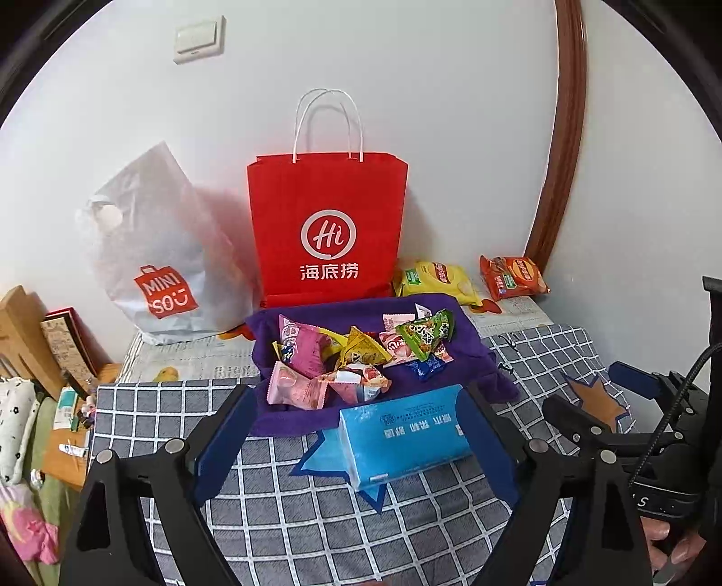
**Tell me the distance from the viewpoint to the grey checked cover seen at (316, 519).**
23 cm

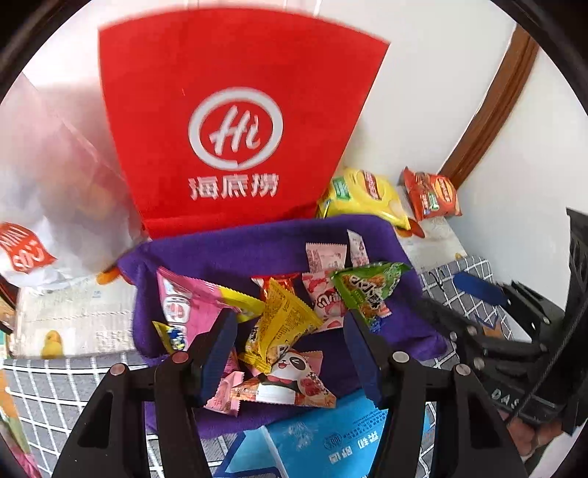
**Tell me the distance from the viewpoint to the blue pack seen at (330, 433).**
14 cm

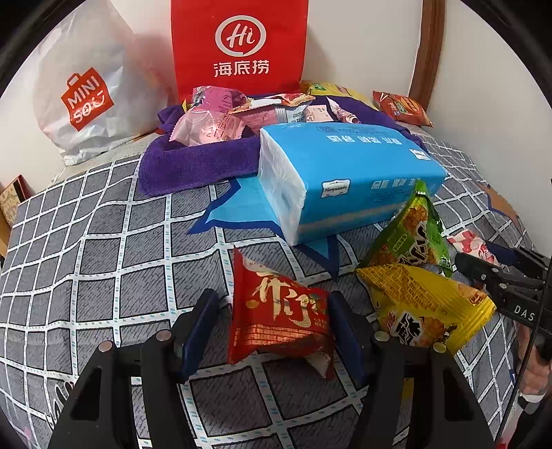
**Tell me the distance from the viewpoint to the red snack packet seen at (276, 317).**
9 cm

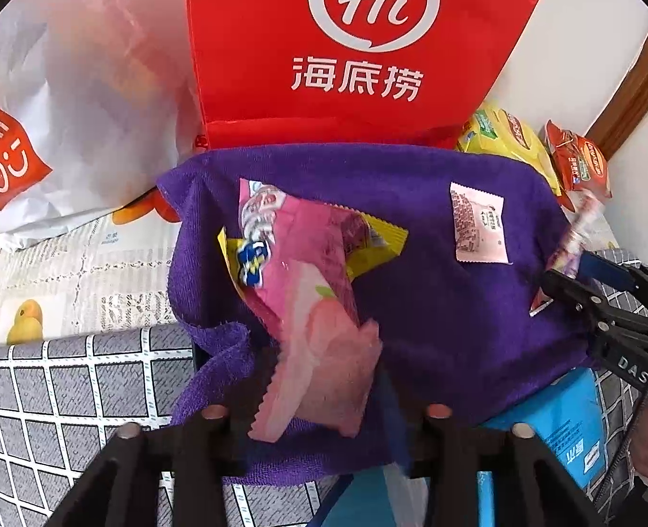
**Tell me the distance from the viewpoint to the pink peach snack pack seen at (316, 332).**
10 cm

